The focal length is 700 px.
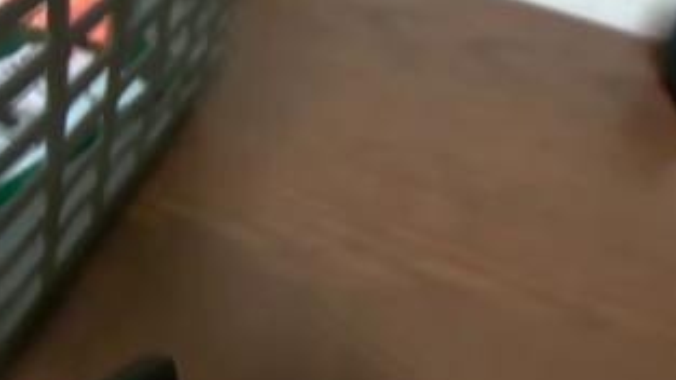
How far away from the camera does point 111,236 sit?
1.186ft

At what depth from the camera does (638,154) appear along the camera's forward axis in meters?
0.48

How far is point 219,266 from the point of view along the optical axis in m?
0.36

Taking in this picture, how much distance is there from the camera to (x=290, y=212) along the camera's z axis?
390 millimetres

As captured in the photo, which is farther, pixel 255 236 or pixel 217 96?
pixel 217 96

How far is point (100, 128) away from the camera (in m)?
0.28

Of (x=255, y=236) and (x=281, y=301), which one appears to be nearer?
(x=281, y=301)

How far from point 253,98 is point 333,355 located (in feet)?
0.61

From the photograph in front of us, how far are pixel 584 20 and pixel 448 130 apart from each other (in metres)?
0.23

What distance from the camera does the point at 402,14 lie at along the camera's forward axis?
21.79 inches

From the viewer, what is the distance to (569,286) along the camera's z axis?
0.38 m

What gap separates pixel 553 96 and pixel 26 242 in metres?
0.38

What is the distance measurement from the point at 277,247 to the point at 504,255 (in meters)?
0.13

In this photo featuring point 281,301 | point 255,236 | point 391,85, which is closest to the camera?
point 281,301

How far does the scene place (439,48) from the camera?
1.732 ft

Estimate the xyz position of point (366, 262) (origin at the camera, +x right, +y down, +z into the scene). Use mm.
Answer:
(16, 38, 374)

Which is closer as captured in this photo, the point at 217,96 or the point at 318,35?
the point at 217,96

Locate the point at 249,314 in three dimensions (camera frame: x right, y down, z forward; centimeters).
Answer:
(-3.9, 5.7, 34.2)

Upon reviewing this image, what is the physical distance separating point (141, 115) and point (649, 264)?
11.61 inches

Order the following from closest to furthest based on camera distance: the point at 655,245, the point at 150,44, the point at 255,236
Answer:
the point at 150,44, the point at 255,236, the point at 655,245

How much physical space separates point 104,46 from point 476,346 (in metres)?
0.22

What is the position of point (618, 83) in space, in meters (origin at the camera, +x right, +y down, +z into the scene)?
(0.227, -0.086, 0.539)

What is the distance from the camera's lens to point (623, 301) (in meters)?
0.38
